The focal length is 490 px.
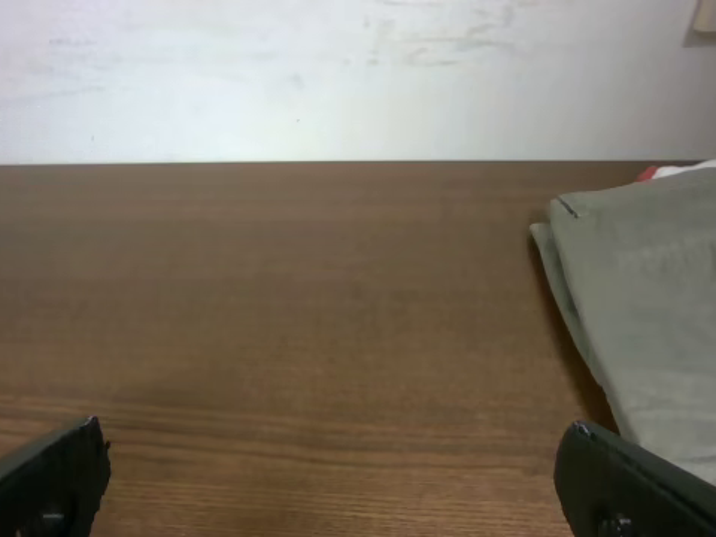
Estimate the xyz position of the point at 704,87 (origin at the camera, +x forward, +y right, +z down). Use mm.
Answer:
(544, 378, -198)

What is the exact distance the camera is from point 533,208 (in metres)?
0.50

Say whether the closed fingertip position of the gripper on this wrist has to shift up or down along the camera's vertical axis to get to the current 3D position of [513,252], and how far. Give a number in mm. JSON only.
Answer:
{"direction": "up", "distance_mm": 48}

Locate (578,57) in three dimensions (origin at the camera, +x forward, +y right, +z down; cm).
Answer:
(53.0, 23.6, -22.7)

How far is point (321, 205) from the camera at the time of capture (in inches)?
20.07

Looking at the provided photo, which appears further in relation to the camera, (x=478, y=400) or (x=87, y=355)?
(x=87, y=355)

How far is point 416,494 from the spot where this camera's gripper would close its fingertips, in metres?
0.18

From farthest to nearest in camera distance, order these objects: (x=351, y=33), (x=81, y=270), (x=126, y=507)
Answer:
1. (x=351, y=33)
2. (x=81, y=270)
3. (x=126, y=507)

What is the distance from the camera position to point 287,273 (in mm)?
407

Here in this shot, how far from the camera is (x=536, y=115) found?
1.861 ft

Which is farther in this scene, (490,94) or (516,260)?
(490,94)

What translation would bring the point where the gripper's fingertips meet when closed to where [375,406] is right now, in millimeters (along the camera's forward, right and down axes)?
(199, 15, 49)

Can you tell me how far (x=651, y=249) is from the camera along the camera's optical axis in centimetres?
36.5

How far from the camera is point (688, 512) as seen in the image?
2.55 inches

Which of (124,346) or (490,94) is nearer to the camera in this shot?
(124,346)

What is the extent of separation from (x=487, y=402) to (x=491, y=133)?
38.0 centimetres

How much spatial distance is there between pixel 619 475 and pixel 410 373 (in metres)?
0.24

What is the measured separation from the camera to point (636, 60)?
530 millimetres

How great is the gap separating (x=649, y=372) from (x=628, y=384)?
1.6 centimetres

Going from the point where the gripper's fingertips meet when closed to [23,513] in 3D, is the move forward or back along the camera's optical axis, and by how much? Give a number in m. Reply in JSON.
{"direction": "back", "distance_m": 0.027}

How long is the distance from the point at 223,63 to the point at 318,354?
38.3cm

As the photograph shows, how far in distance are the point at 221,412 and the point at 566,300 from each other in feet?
0.82

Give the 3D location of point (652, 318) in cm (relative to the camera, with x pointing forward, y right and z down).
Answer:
(32.1, 18.9, 3.2)

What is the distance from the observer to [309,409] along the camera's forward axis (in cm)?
29.1

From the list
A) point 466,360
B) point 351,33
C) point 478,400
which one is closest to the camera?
point 478,400

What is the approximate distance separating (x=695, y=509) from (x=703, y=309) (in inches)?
12.40

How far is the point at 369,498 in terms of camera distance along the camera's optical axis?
0.24 meters
